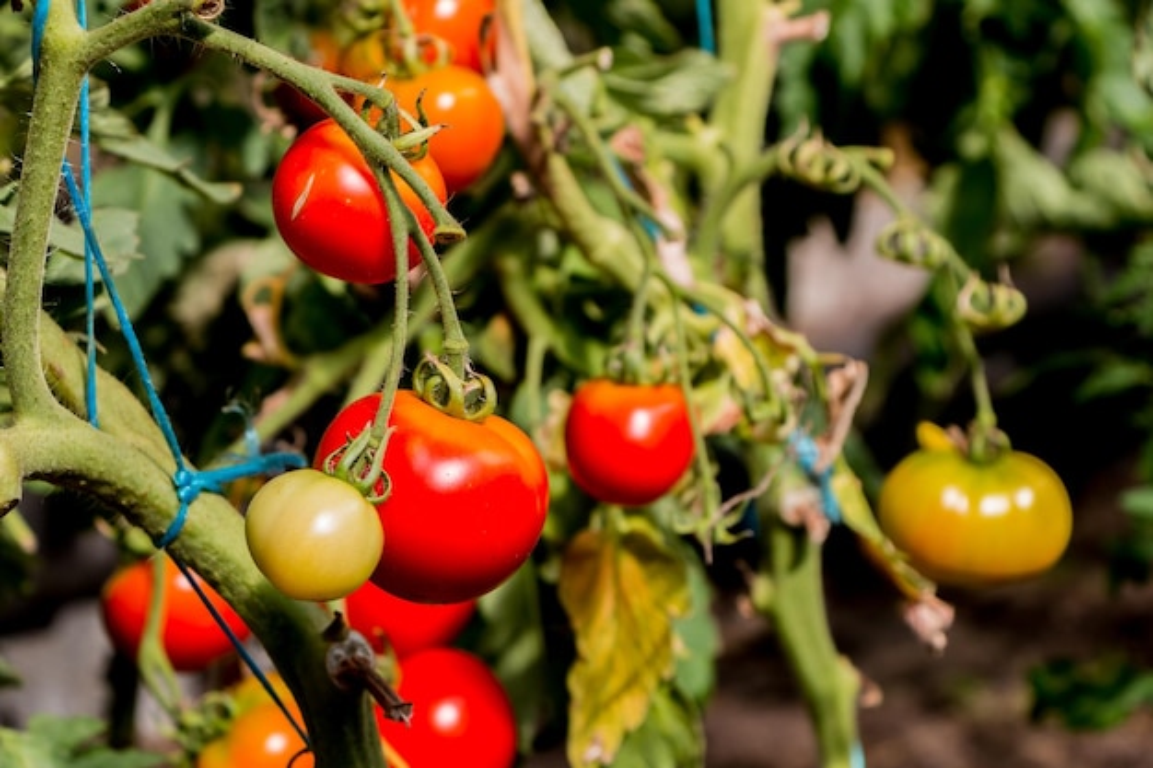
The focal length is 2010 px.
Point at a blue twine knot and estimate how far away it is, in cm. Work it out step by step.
Location: (815, 472)
Edge pixels: (796, 431), (838, 522)
Size in the image = √((838 - 796)² + (522 - 431)²) = 100 px
Real size ≈ 3.8 cm
Distance from the camera = focal length × real size / size in the image = 2010 × 3.8 / 100 = 76.4 cm
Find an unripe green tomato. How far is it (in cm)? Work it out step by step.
Location: (975, 516)
Edge pixels: (877, 503), (1071, 527)
Size in the image = √((1071 - 877)² + (527 - 503)²) = 195 px
Real size ≈ 7.5 cm
Distance from the camera = focal length × real size / size in the image = 2010 × 7.5 / 195 = 77.3 cm
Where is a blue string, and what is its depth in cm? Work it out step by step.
Location: (242, 649)
Edge pixels: (175, 558), (310, 748)
Size in the image = √((310 - 175)² + (748 - 558)²) = 233 px
Real size ≈ 6.9 cm
Distance from the camera = focal length × real size / size in the image = 2010 × 6.9 / 233 = 59.5 cm
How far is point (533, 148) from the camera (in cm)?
69.9
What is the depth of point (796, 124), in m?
0.874
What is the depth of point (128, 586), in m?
0.750
